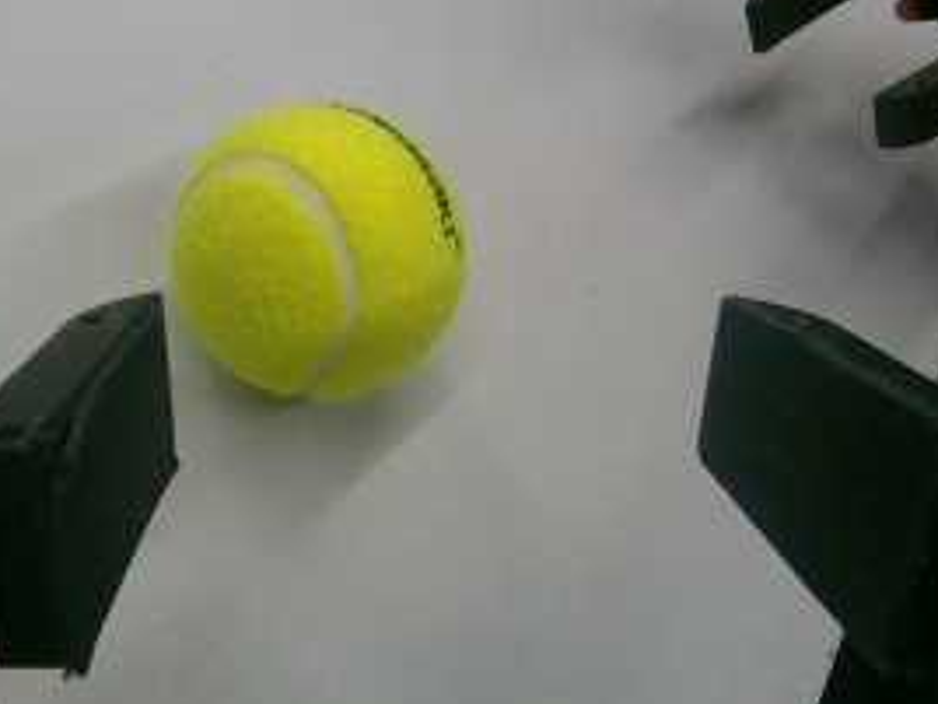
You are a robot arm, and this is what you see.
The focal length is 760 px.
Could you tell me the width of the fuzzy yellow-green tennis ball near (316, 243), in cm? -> 6.0 centimeters
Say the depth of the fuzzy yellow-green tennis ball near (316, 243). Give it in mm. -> 144 millimeters
